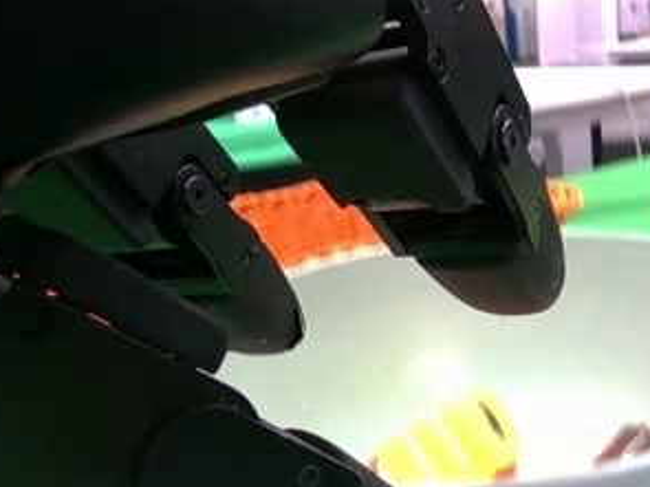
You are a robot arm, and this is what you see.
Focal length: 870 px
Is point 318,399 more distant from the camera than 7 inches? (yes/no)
Yes.
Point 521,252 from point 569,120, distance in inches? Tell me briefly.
~47.9 inches
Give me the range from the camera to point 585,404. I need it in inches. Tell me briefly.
Around 12.4 inches.
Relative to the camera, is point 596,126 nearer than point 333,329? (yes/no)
No.
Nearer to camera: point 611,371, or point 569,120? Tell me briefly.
Point 611,371, it seems.
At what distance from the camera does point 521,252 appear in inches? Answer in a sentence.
The camera is 6.3 inches from point 521,252.
